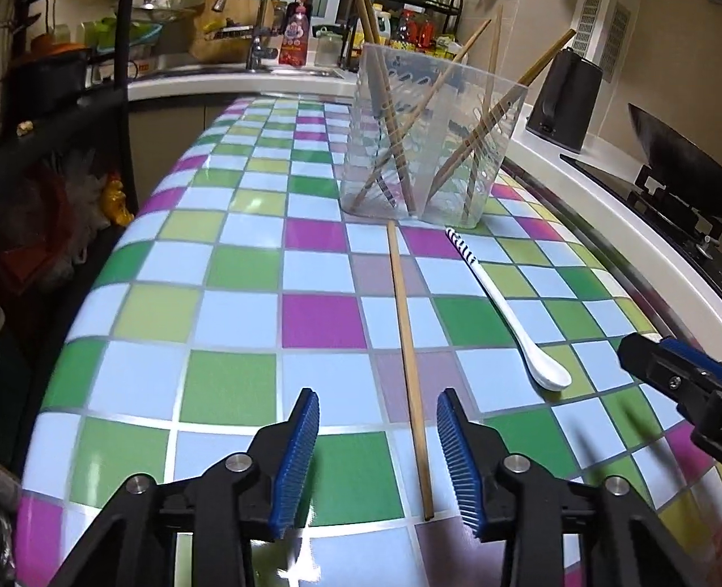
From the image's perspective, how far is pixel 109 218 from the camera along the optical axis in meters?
0.752

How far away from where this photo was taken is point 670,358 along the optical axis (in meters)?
0.112

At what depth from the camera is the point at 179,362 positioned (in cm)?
16.1

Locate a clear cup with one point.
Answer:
(425,132)

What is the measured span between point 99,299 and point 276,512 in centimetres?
19.3

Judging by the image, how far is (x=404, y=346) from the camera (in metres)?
0.198

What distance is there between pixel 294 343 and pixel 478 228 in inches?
9.34

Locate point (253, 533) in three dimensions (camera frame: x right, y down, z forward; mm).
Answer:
(-24, 52, 60)

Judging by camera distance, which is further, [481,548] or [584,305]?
[584,305]

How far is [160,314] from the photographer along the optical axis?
18.1cm

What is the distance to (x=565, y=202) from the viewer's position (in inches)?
16.95

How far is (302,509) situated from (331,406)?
0.176ft

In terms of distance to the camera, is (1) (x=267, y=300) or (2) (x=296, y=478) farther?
(1) (x=267, y=300)

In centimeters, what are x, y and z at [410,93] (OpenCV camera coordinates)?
(3.7, -16.0, 24.4)

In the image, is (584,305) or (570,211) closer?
(584,305)

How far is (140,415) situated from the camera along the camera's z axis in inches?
5.23

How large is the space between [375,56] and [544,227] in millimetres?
274

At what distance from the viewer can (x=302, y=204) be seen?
311 millimetres
